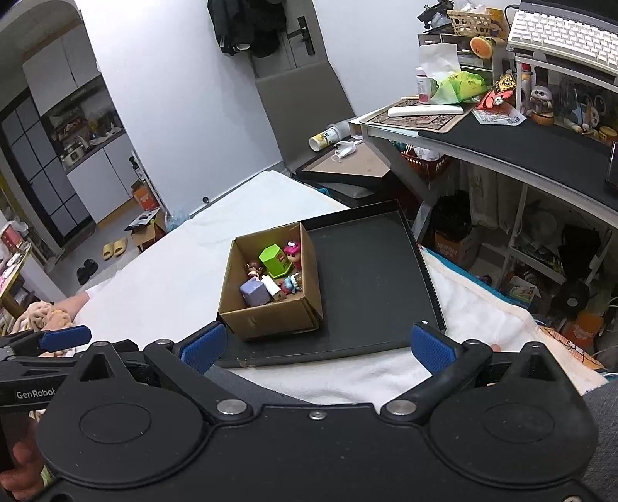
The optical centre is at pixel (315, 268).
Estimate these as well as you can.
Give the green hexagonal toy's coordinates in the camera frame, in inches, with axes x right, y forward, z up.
[-3.5, 23.2, -0.4]
